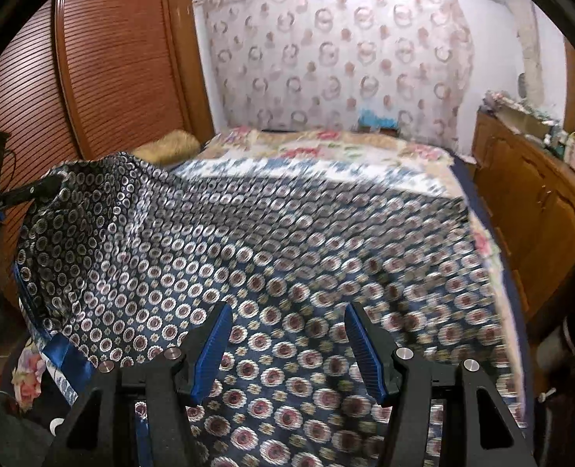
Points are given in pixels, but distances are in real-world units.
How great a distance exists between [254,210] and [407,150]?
117.2 cm

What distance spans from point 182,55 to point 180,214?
4.828ft

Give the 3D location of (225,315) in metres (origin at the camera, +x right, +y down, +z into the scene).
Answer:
(-0.027, 0.036, 0.100)

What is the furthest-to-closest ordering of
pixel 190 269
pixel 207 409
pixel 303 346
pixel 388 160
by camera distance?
pixel 388 160, pixel 190 269, pixel 303 346, pixel 207 409

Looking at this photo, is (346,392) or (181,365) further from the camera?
(346,392)

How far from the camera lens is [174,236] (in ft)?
0.826

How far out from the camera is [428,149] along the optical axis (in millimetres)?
1128

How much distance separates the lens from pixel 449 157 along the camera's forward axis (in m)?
1.062

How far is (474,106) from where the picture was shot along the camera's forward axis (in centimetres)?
134.8

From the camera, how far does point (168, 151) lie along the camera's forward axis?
450 millimetres

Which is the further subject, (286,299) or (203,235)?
(203,235)

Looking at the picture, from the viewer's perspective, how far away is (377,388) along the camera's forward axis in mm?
60

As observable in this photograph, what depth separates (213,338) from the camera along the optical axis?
0.082m

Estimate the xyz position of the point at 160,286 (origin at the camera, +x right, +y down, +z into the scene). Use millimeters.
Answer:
(-120, 49, 203)

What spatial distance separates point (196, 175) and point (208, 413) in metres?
0.357

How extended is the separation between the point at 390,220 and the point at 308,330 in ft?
0.429

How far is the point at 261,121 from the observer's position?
84.16 inches

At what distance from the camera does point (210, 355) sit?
0.075 metres

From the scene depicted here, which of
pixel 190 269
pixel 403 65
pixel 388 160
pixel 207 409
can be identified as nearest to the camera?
pixel 207 409

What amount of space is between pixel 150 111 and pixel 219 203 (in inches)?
44.96

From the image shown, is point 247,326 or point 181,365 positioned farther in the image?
point 247,326

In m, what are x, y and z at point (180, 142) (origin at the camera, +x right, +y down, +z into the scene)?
(-0.238, -0.204, 0.477)

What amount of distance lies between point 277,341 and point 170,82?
1.481 m
